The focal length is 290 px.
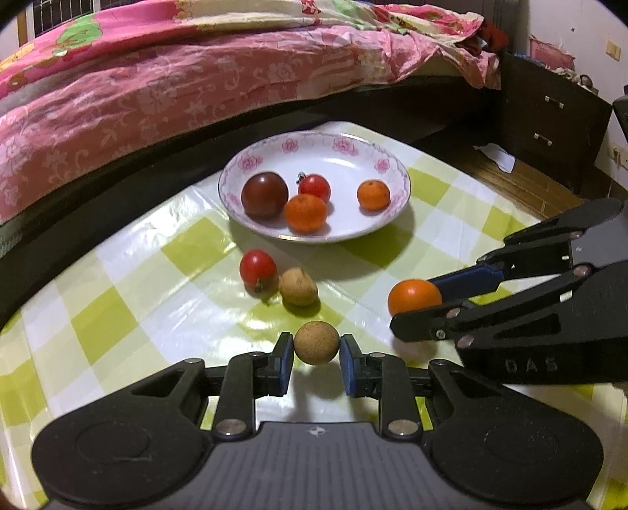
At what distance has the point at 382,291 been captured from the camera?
0.737 feet

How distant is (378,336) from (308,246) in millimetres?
100

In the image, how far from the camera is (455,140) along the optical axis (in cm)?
110.2

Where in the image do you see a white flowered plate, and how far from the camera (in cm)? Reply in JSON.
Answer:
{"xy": [338, 151], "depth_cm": 32.4}

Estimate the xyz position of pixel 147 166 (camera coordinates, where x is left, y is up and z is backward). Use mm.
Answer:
(176, 110, -253)

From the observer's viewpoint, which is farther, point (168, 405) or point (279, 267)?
point (279, 267)

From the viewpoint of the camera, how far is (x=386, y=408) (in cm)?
7.0

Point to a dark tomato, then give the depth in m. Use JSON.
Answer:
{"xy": [264, 195], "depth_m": 0.243}

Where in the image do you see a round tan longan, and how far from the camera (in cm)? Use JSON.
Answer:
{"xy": [316, 342], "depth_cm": 14.8}

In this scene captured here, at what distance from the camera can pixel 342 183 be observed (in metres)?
0.302

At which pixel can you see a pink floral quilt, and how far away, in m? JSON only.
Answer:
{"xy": [196, 90], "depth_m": 0.256}

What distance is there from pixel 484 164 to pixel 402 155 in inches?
35.20

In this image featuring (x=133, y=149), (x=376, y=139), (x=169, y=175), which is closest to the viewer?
(x=133, y=149)

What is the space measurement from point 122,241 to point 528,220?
0.453m

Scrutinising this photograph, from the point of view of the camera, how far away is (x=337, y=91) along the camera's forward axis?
39.5cm

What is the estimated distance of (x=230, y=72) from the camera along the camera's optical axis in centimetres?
27.0

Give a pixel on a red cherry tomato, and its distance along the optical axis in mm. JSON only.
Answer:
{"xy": [314, 187], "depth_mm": 259}

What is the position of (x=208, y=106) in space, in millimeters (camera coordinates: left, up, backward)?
(123, 188, -278)

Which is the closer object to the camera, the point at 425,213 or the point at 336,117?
the point at 425,213

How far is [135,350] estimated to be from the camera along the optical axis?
0.598ft

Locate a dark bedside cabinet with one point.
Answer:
[550, 122]

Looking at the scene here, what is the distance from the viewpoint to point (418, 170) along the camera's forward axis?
335 mm
